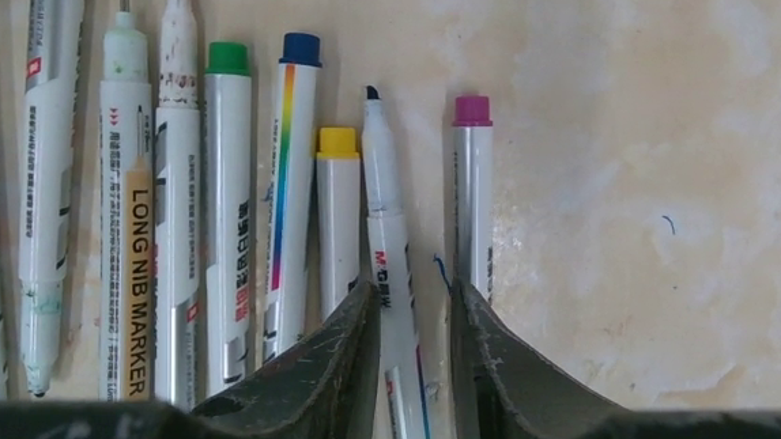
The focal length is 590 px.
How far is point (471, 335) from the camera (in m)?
0.109
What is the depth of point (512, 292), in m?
0.166
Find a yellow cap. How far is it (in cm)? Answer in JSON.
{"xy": [336, 136], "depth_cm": 14.5}
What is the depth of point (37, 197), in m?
0.138
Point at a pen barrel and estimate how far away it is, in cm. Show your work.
Location: (124, 95)
Opposite edges: (101, 240), (151, 240)
Span in the image = 151 − 101 = 50 px
Real span ≈ 1.1 cm
Depth = focal length × real span ÷ span in the image = 590 × 1.1 ÷ 50 = 13.0 cm
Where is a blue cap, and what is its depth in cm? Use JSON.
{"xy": [301, 44], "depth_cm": 14.0}
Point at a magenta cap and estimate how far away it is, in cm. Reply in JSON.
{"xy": [472, 106], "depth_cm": 15.0}
